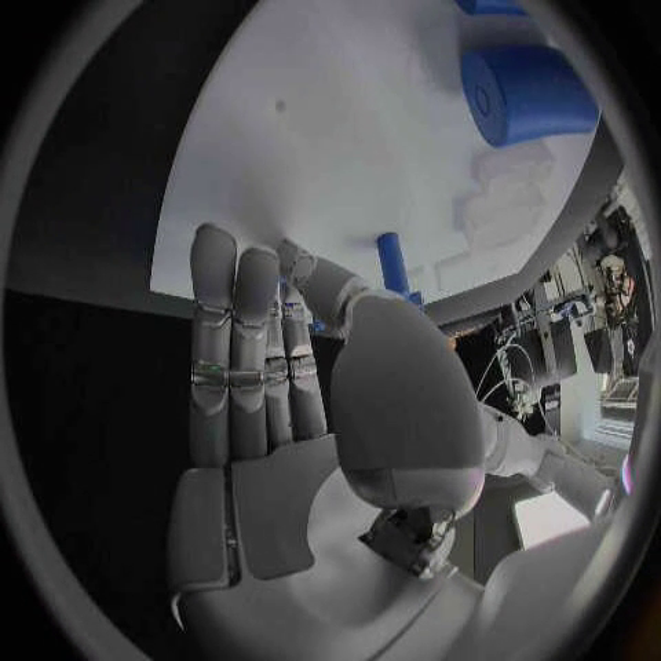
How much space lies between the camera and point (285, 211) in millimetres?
101

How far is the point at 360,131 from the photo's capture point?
0.062 m

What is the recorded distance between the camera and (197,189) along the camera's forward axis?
0.069 metres

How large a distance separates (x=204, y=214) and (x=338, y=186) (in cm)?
7.6

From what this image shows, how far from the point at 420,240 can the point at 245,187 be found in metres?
0.141

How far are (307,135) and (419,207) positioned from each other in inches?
3.43

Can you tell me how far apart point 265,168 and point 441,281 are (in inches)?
9.85

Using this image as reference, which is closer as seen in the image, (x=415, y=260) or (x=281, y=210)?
(x=281, y=210)

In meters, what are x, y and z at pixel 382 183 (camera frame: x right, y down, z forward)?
(0.033, -0.068, 0.092)

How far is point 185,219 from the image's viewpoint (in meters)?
0.082

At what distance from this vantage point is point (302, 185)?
3.37 inches

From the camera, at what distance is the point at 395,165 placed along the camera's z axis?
81 millimetres

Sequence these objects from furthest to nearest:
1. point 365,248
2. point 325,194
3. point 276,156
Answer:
point 365,248, point 325,194, point 276,156

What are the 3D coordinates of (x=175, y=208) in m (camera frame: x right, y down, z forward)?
(-0.081, -0.053, 0.073)

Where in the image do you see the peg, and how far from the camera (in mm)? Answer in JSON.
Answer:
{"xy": [391, 260], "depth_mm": 113}

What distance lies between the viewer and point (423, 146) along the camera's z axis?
6.9 cm

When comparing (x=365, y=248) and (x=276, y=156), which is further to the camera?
(x=365, y=248)

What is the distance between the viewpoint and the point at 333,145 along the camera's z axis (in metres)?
0.068
